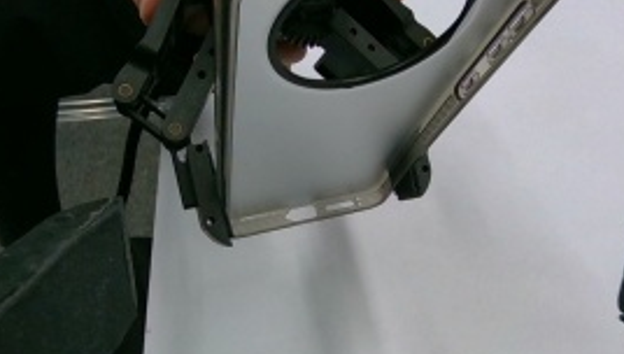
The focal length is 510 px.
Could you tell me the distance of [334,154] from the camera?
201 millimetres

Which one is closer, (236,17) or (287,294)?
(236,17)

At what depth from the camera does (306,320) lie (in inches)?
10.16

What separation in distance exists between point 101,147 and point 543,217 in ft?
4.213

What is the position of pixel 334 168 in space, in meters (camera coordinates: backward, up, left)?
(-0.214, 0.003, -0.010)

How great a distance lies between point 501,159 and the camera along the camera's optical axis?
35.0 centimetres

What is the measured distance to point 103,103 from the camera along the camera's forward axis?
1.492 m

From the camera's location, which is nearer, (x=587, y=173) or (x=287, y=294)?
(x=287, y=294)

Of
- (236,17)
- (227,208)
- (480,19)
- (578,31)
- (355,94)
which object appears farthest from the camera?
(578,31)

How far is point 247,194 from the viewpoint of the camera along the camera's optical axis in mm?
209

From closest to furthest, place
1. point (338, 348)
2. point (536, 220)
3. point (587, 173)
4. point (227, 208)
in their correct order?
1. point (227, 208)
2. point (338, 348)
3. point (536, 220)
4. point (587, 173)

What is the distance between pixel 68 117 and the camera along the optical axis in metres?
1.478

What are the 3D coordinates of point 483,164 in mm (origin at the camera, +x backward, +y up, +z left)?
(-346, 9, -119)

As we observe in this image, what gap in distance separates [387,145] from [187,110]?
0.080m

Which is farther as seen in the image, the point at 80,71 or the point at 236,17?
the point at 80,71

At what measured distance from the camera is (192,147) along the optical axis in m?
0.195

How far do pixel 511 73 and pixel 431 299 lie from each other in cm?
24.9

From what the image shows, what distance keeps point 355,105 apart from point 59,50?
0.221 meters

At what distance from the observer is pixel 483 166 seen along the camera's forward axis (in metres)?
0.345

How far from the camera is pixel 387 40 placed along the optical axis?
0.226m

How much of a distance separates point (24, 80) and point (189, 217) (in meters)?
0.137

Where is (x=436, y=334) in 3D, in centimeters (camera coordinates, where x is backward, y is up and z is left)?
(-25.3, -8.0, -6.3)

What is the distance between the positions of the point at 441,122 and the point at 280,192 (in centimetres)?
7.4
